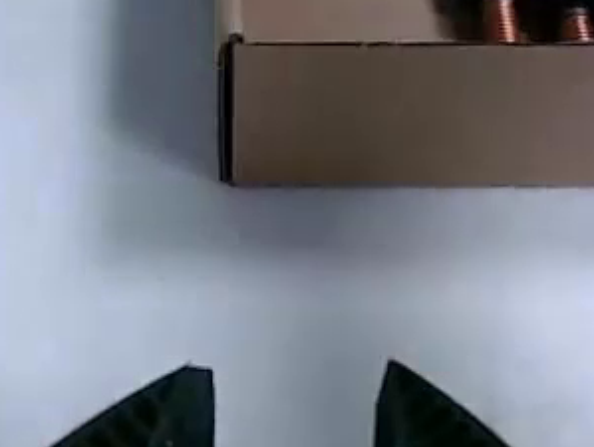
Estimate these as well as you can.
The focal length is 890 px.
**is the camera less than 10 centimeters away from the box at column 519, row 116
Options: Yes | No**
No

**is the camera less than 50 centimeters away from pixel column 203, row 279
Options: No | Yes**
Yes

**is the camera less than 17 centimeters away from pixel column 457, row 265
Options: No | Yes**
No

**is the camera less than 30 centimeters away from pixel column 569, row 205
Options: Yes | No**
Yes

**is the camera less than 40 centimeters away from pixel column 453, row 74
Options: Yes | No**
Yes

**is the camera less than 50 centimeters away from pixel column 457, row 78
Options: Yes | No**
Yes

